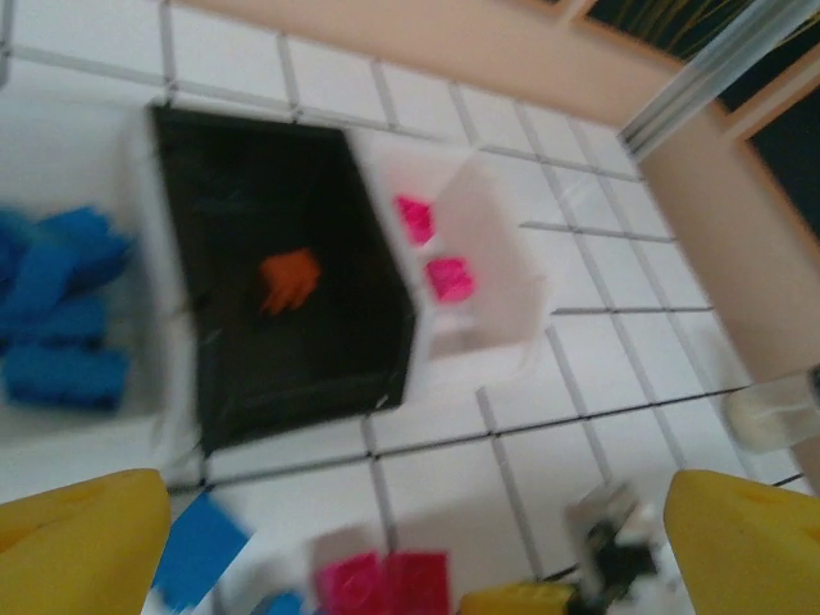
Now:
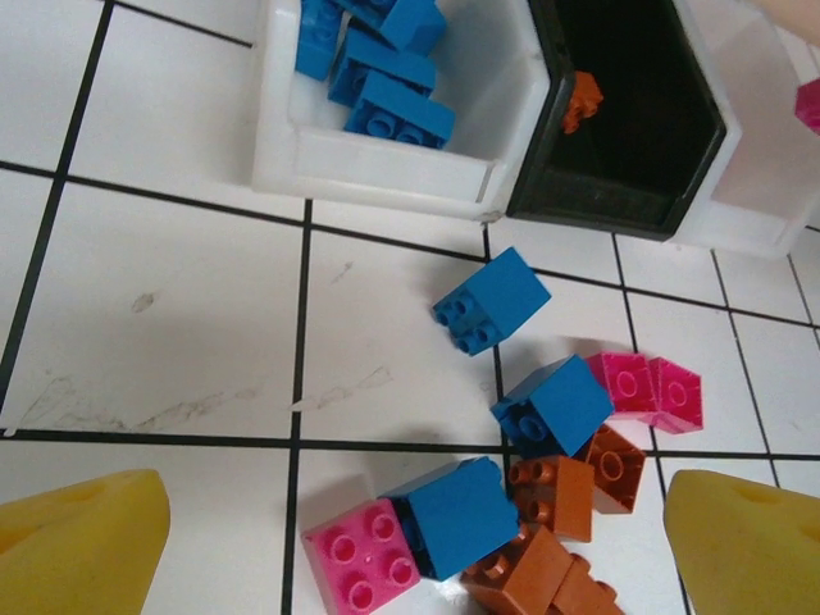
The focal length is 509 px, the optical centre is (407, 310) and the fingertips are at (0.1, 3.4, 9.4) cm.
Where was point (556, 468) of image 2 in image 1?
out of view
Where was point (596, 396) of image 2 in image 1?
out of view
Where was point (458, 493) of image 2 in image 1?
out of view
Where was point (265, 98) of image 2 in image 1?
out of view
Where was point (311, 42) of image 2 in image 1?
out of view
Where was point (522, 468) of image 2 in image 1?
out of view
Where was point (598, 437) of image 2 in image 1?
out of view
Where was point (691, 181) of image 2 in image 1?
[398, 358]
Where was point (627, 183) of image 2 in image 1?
[333, 376]
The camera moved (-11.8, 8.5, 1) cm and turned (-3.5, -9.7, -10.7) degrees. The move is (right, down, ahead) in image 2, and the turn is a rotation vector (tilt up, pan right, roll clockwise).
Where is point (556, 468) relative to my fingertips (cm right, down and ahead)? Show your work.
Same point in image 1: out of view, so can't triangulate
Depth by eye ~ 21.2 cm
Right of the camera = (x - centre x) * depth / focal length = (556 - 407) * 21.2 / 509 = 6.2 cm
Down from the camera = (y - centre y) * depth / focal length = (468 - 310) * 21.2 / 509 = 6.6 cm
Offset = (right, down, depth) - fingertips = (6.2, 6.6, 21.2) - (0.1, 3.4, 9.4) = (6.1, 3.2, 11.8) cm
Between the fingers? no
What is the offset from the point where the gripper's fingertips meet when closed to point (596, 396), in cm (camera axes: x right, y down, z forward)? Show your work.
Same point in image 1: out of view, so can't triangulate
Depth by eye ~ 23.3 cm
Right of the camera = (x - centre x) * depth / focal length = (596 - 407) * 23.3 / 509 = 8.7 cm
Down from the camera = (y - centre y) * depth / focal length = (396 - 310) * 23.3 / 509 = 3.9 cm
Offset = (right, down, depth) - fingertips = (8.7, 3.9, 23.3) - (0.1, 3.4, 9.4) = (8.6, 0.5, 13.9) cm
Between the fingers? no
